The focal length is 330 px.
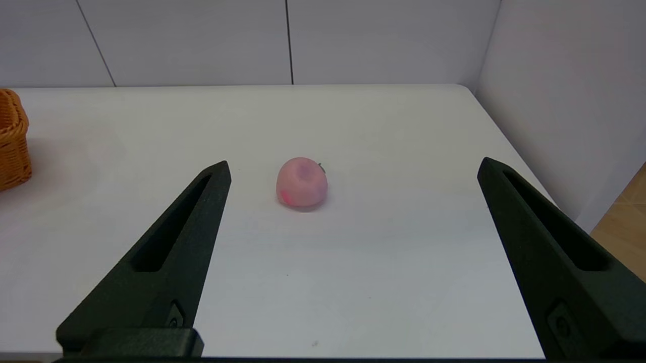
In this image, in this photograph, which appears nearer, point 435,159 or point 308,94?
point 435,159

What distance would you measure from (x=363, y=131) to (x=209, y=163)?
0.795 feet

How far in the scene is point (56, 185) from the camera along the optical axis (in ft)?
1.47

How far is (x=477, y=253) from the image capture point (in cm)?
33.2

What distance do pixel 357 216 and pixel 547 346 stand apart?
0.30 metres

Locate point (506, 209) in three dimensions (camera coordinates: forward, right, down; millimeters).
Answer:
(102, 57, 9)

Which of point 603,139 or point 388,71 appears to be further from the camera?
point 388,71

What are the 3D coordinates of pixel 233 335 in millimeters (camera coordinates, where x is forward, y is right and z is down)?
(277, -77, 131)

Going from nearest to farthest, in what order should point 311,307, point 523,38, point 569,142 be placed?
point 311,307, point 569,142, point 523,38

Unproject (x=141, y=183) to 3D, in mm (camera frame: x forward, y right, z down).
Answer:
(444, -249, 2)

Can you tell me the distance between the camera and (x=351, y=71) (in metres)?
0.65

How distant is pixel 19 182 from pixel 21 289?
0.20m

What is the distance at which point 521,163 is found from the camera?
0.45m

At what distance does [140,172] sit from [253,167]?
0.538ft

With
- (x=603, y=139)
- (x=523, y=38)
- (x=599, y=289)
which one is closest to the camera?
(x=599, y=289)

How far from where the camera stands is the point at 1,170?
41.5cm

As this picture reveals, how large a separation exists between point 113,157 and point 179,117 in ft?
0.44

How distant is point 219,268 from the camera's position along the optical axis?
0.33 meters

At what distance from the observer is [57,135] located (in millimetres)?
556

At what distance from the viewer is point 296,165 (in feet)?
1.22

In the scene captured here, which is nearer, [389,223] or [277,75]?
[389,223]

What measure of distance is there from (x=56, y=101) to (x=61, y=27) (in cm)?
14.5

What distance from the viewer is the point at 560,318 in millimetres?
77
